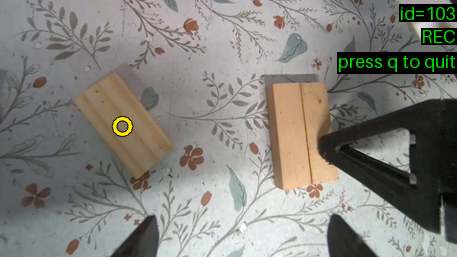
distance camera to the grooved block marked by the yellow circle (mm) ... 145
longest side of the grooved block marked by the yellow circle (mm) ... 60
